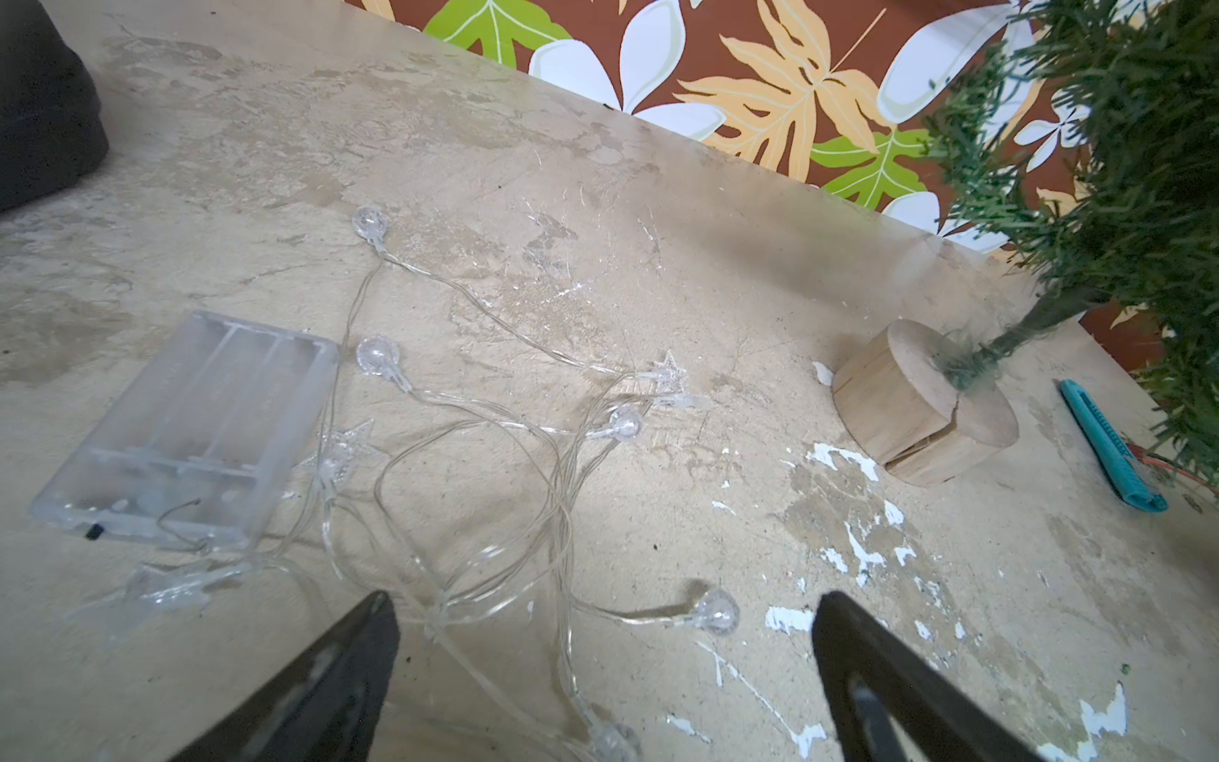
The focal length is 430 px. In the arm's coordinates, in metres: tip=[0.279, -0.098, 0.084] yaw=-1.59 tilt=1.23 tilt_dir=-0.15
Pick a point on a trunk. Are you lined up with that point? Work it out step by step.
Trunk: at (1056, 308)
Going straight down, the gripper lands at: (533, 678)
Gap right in the image ≈ 0.230 m
Gap up in the image ≈ 0.144 m
Image right, in the arm's axes = (cos(yaw), sin(yaw)) = (cos(-1.59), sin(-1.59)) = (-0.019, -1.000)
Image up, in the arm's axes = (-sin(yaw), cos(yaw)) = (1.000, -0.019)
Move = gap right × image right + gap up × image up = 0.230 × (-0.019, -1.000) + 0.144 × (1.000, -0.019) = (0.140, -0.233) m
Target = tip + move = (0.279, -0.098) + (0.140, -0.233) = (0.419, -0.331) m
Distance to move = √(0.140² + (-0.233)²) = 0.272 m
Lined up (within 0.02 m)? 0.272 ≥ 0.02, so no
